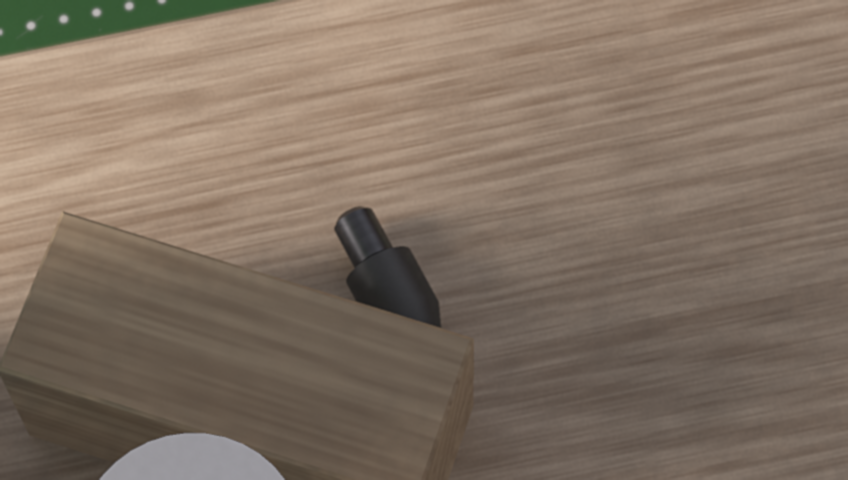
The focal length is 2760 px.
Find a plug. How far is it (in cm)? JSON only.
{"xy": [384, 269], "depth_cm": 60.8}
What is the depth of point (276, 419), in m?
0.56
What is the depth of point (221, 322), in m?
0.57
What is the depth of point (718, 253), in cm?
62.5
